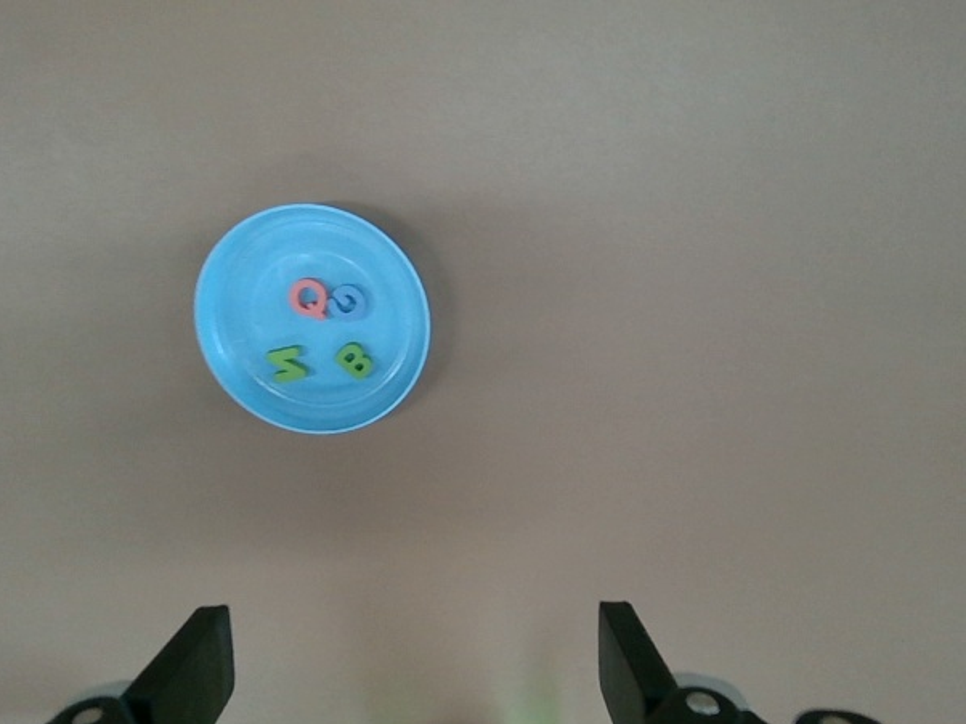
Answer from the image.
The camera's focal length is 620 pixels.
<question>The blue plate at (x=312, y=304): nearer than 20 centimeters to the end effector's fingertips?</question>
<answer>no</answer>
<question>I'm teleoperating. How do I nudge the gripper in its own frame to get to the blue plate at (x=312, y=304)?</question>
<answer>10.8 centimeters to the left; 8.8 centimeters up; 38.0 centimeters forward</answer>
